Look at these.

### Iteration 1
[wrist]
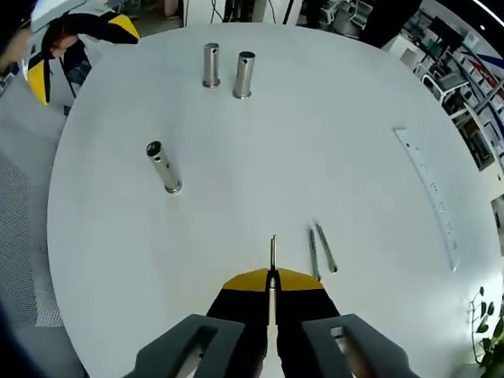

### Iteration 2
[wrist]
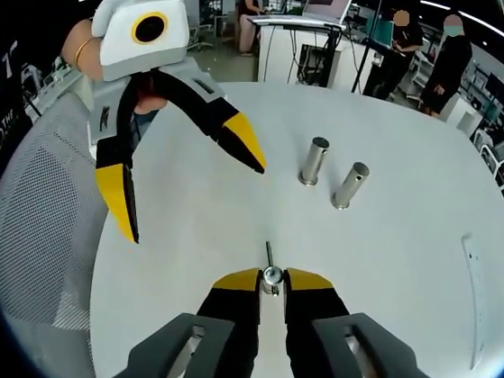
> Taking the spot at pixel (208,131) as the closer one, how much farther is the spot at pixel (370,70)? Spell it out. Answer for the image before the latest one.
six inches
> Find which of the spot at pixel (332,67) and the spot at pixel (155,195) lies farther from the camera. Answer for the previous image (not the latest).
the spot at pixel (332,67)
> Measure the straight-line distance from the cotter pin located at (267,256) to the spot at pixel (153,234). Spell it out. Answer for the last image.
five inches
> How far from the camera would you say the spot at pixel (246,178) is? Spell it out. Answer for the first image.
eight inches
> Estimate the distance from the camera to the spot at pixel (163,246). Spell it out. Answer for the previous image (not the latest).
six inches
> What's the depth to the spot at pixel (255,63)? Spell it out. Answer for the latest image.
one hundred one inches
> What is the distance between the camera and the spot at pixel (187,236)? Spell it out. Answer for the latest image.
eight inches
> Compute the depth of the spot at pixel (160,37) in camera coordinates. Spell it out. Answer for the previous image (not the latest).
twelve inches
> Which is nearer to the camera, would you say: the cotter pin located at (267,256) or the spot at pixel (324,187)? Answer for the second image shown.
the cotter pin located at (267,256)
